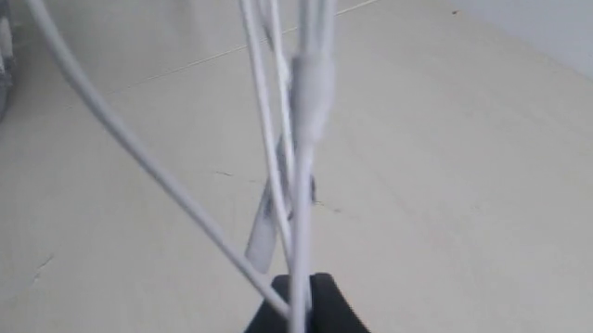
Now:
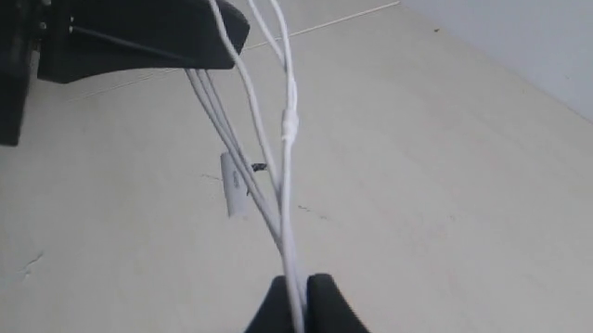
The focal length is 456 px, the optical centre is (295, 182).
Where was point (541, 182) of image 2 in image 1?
[573, 166]
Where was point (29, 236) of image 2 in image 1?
[38, 239]
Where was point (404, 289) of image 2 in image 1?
[425, 285]
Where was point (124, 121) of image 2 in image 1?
[134, 120]
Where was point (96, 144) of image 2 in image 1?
[105, 144]
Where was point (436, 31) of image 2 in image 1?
[454, 13]
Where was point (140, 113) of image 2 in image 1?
[150, 111]
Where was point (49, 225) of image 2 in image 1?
[59, 227]
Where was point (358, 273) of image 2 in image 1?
[376, 268]
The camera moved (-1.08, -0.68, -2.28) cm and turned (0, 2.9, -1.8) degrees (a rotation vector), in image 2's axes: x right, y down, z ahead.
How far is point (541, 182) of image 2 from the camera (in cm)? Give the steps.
Match in image 1: (573, 166)
Lens distortion: small
Corrected for the turn = (573, 166) rotated by (0, -2.9, 1.8) degrees = (543, 175)
Disparity in y = 175 - 182 = -7 px, too small to triangulate
Depth ≈ 48.4 cm
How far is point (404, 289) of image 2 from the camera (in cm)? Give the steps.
Match in image 1: (425, 285)
Lens distortion: small
Corrected for the turn = (425, 285) rotated by (0, -2.9, 1.8) degrees = (397, 287)
Disparity in x = 397 - 404 = -7 px, too small to triangulate
Depth ≈ 40.7 cm
